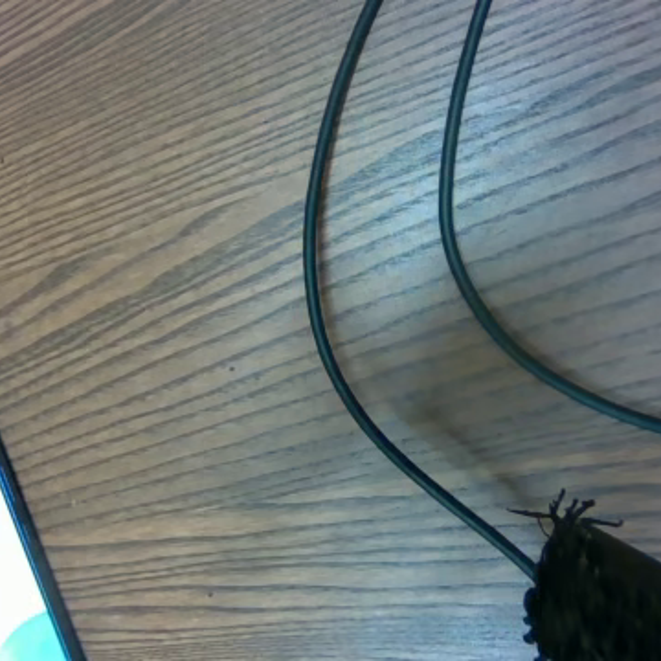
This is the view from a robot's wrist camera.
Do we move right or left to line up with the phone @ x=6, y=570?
left
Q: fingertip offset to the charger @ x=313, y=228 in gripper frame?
2.0 cm to the right, 1.2 cm up, 14.8 cm forward
